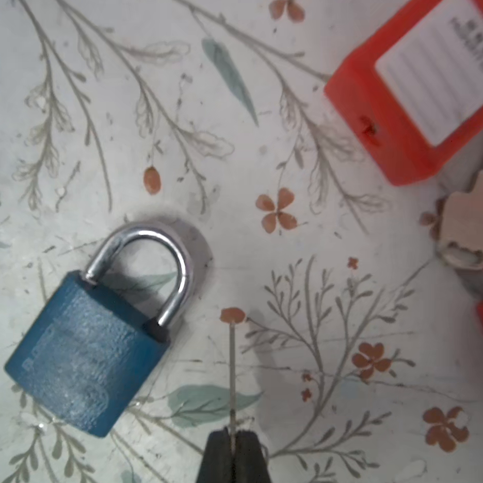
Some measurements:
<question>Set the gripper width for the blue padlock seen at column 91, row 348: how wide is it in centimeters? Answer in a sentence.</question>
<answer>To fit around the blue padlock seen at column 91, row 348, the fingers should spread 3.6 cm.</answer>
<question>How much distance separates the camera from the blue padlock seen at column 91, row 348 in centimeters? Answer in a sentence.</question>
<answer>As far as I can tell, the blue padlock seen at column 91, row 348 is 10.2 cm from the camera.</answer>
